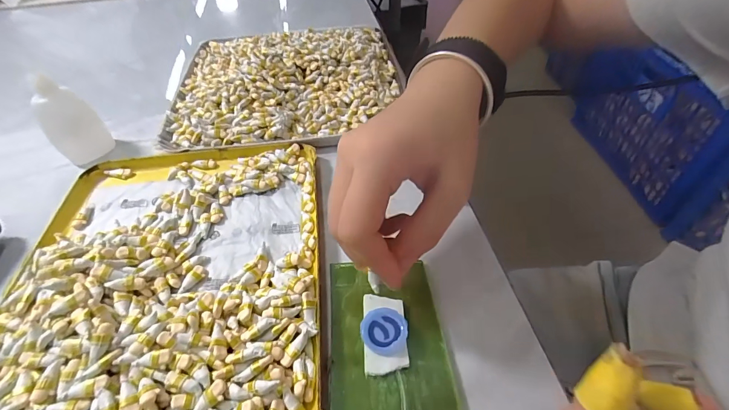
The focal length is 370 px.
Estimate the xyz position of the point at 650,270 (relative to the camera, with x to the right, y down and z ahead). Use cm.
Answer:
(31.1, 7.1, 39.9)

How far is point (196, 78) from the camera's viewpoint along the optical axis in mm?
412

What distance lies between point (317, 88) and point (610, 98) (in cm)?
127.7

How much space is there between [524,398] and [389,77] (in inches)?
12.92

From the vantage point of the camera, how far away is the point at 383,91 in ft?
1.234

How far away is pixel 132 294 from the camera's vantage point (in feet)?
0.749

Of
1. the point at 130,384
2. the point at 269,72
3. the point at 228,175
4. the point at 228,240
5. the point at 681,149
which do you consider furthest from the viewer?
the point at 681,149

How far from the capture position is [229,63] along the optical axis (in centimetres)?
41.7

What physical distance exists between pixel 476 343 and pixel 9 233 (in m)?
0.356

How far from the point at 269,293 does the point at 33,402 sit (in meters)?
0.125

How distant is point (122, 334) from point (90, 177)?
175 mm

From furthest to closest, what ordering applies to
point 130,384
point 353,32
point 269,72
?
point 353,32, point 269,72, point 130,384

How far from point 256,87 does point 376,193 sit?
26.0 cm

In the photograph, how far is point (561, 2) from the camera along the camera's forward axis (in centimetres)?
30.0

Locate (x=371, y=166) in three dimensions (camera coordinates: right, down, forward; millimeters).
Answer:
(3, -18, 171)

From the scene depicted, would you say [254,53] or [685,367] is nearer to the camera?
[685,367]

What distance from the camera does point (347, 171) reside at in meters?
0.186

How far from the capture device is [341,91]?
0.382 m

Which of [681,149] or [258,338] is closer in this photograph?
[258,338]

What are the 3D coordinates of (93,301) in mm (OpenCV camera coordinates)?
(-156, 56, 211)

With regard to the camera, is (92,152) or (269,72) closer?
(92,152)

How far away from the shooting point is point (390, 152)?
17.2 cm

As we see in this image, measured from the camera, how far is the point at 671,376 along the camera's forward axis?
28.9 centimetres
